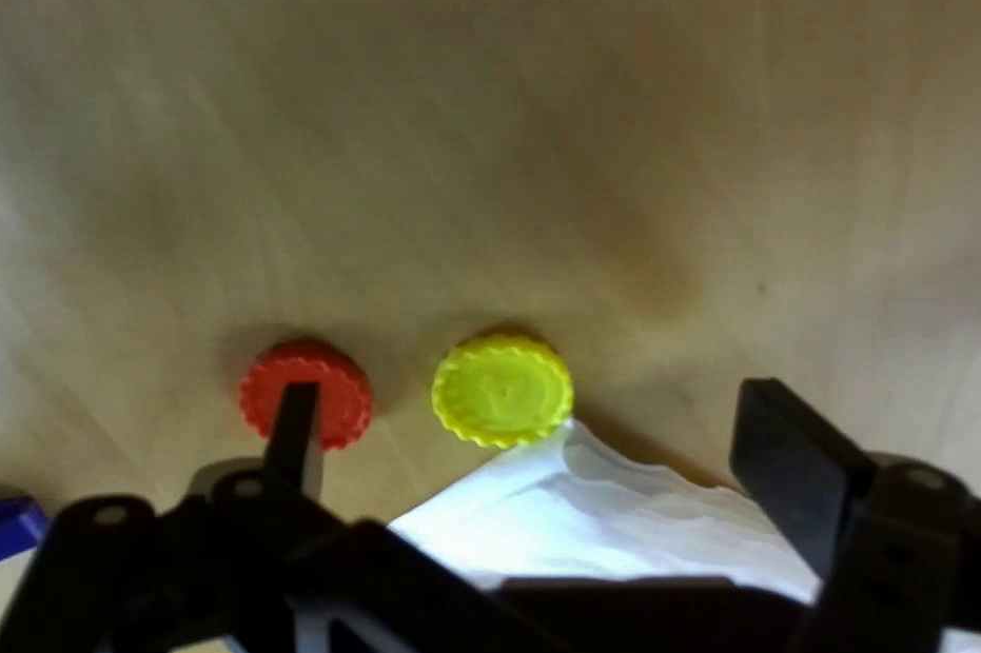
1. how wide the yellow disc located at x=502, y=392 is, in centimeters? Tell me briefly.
Measured across, the yellow disc located at x=502, y=392 comes to 3.2cm.
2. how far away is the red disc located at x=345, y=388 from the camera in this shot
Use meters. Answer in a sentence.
The red disc located at x=345, y=388 appears at a camera distance of 0.182m.
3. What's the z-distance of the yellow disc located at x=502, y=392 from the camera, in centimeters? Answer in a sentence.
The yellow disc located at x=502, y=392 has a depth from the camera of 17.9cm.
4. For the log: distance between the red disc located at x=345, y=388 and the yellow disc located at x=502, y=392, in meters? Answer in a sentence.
The direct distance between the red disc located at x=345, y=388 and the yellow disc located at x=502, y=392 works out to 0.037m.
